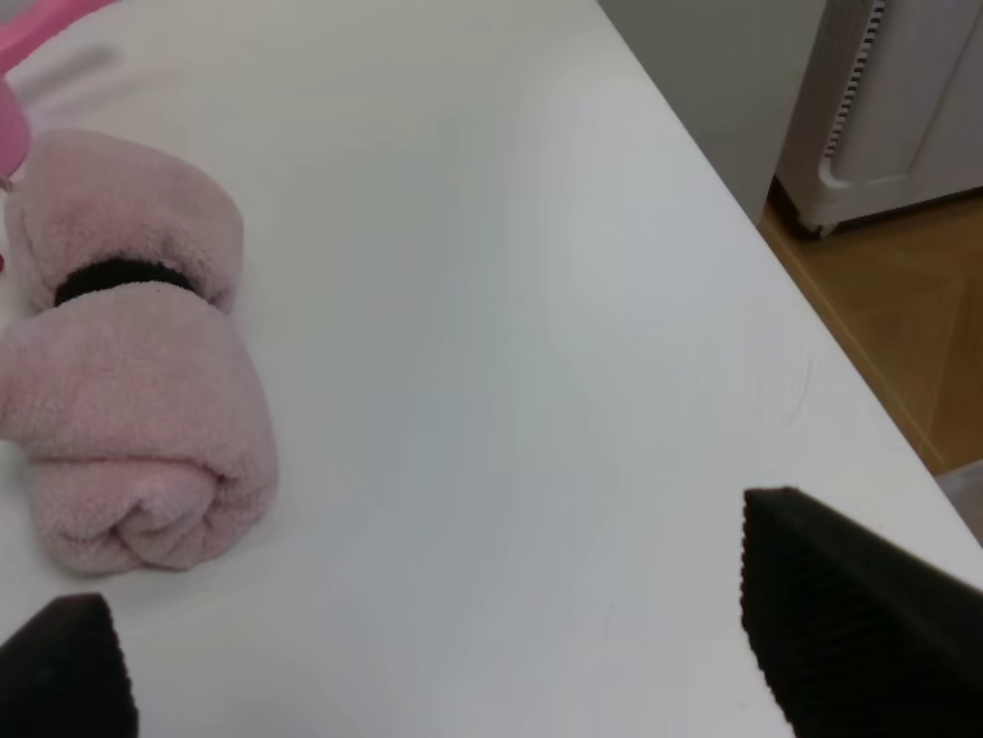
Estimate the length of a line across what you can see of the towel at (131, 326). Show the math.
True span: about 18.2 cm
Opposite edges: (121, 141), (145, 565)
Span in pixels = sqrt((145 - 121)^2 + (565 - 141)^2) = 425 px
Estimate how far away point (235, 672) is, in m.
0.333
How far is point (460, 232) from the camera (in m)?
0.460
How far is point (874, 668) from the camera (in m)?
0.093
